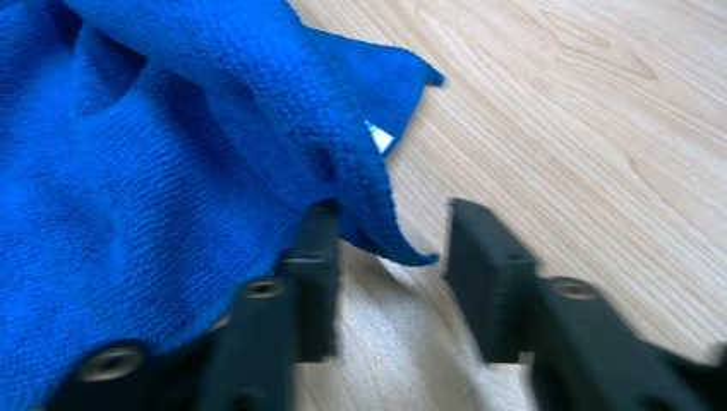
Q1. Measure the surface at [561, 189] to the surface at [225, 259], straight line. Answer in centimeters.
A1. 12 cm

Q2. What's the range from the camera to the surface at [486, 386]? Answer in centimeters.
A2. 10 cm

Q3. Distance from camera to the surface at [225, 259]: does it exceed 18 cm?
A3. No

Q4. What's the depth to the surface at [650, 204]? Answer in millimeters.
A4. 133 mm

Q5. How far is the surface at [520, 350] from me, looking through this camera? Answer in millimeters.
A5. 73 mm

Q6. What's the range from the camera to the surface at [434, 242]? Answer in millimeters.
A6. 124 mm

